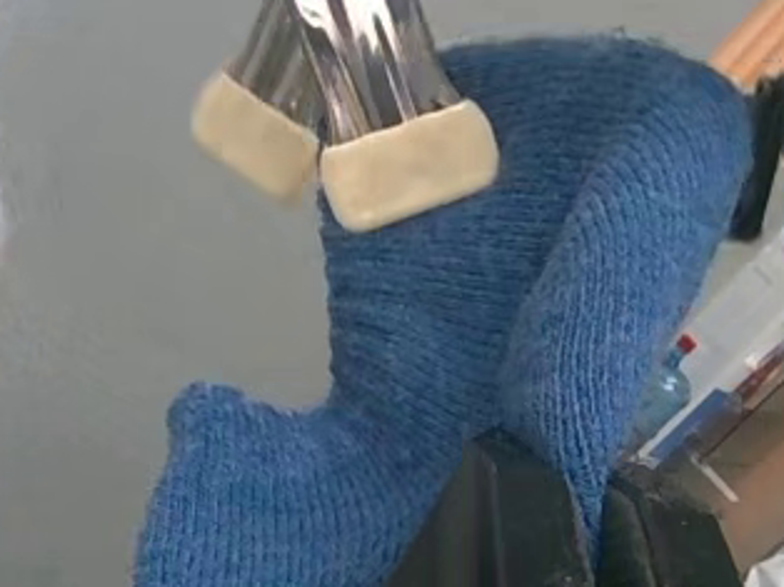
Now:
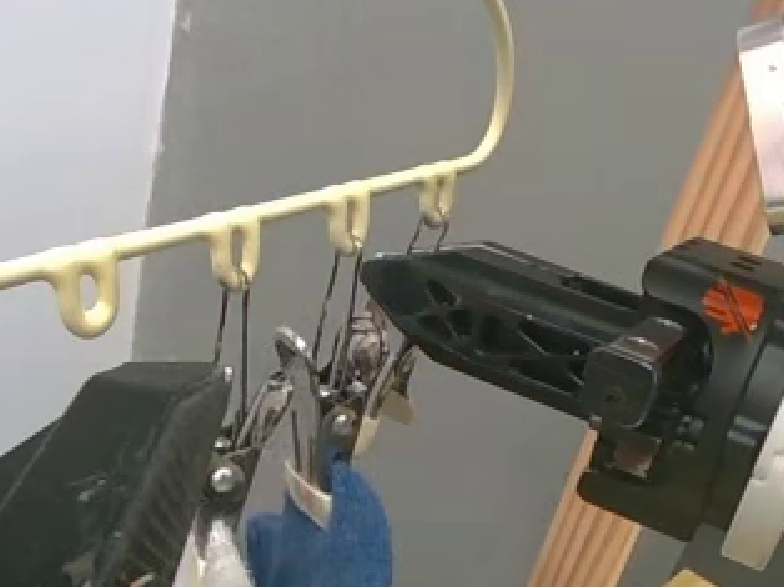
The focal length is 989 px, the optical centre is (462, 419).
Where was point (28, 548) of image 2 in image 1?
on the gripper
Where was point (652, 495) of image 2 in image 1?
moved
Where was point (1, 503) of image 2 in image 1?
on the gripper
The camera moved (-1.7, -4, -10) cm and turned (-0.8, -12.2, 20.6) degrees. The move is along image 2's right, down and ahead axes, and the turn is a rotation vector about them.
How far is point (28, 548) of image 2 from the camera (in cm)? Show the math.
Match in image 1: it moves with the camera, so can't triangulate
Depth ≈ 6.5 cm
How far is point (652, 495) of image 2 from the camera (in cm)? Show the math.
Match in image 1: it moved, so can't triangulate
Depth ≈ 22.3 cm
